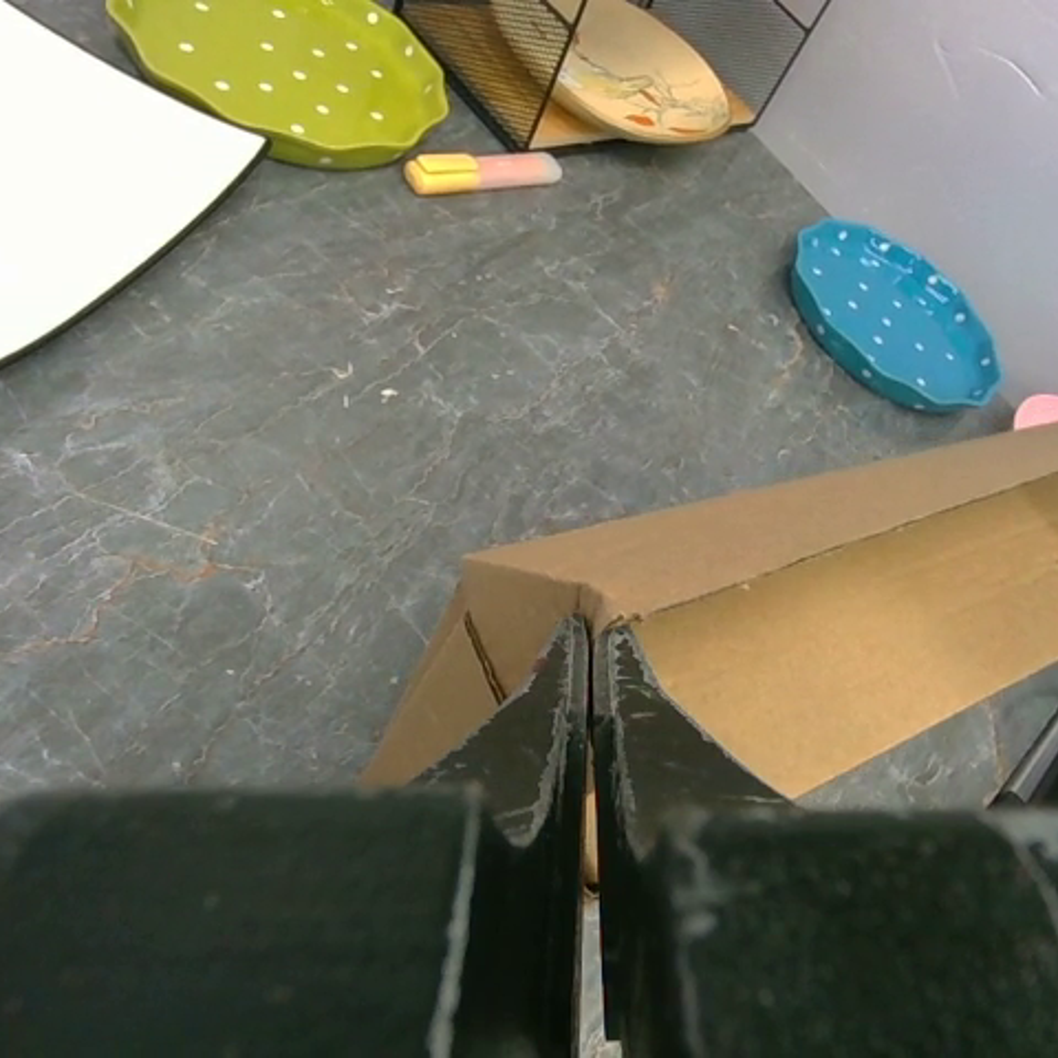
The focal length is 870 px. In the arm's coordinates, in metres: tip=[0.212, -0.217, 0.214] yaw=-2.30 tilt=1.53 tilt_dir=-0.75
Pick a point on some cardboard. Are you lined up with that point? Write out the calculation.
Cardboard: pixel (823, 616)
Where the gripper would land if lowered straight down: (593, 640)
Error right in the picture ~ 0.075 m
Error up in the picture ~ 0.039 m
Picture right, in the arm's axes = (cos(yaw), sin(yaw)) = (cos(-2.30), sin(-2.30)) = (-0.666, -0.746)
Picture up, in the arm's axes = (-sin(yaw), cos(yaw)) = (0.746, -0.666)
Move = error right * picture right + error up * picture up = 0.075 * (-0.666, -0.746) + 0.039 * (0.746, -0.666) = (-0.021, -0.082) m
Goal = tip + move = (0.212, -0.217) + (-0.021, -0.082) = (0.191, -0.299) m
Distance to move = sqrt((-0.021)**2 + (-0.082)**2) = 0.085 m
Lined up (within 0.02 m)? 0.085 >= 0.02, so no
